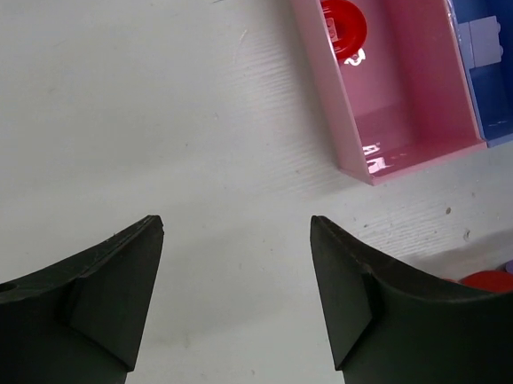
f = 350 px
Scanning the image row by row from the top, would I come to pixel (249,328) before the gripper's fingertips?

No.

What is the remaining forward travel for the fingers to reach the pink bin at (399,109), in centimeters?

That'd be 13.8 centimetres.

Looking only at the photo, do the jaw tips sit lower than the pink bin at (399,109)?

Yes.

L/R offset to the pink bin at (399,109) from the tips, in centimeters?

Maybe 12.7 centimetres to the right.

